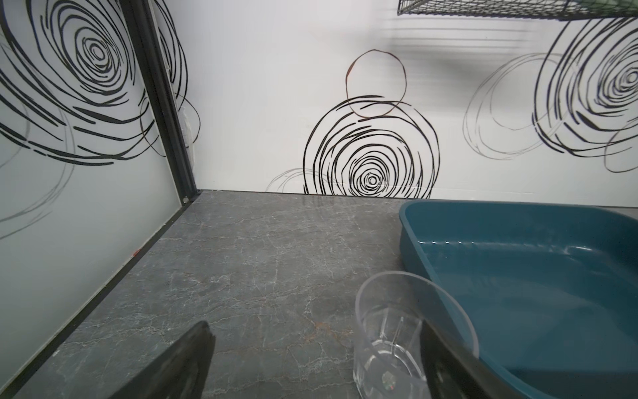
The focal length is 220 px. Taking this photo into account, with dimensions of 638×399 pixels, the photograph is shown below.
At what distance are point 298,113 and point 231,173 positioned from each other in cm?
21.2

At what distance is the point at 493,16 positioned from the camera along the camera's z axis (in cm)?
35.9

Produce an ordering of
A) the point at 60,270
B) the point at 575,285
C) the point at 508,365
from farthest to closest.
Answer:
the point at 575,285, the point at 60,270, the point at 508,365

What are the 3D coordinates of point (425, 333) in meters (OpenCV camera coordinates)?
(0.044, 0.049, 0.089)

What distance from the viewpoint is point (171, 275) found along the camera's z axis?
30.5 centimetres

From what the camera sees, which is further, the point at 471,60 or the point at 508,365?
the point at 471,60

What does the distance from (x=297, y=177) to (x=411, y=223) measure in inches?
11.46

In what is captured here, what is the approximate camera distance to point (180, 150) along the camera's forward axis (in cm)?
48.6

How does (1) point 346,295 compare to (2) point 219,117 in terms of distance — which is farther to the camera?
(2) point 219,117

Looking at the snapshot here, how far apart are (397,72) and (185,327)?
0.514 meters

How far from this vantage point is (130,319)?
25.2 cm

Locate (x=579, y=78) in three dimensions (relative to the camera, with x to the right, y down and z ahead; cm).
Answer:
(50.3, -22.3, 42.6)

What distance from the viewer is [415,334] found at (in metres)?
0.211

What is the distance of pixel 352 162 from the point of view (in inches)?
20.47

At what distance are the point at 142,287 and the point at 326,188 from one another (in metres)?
0.385

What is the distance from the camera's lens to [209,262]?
32.5cm

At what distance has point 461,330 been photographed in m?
0.165
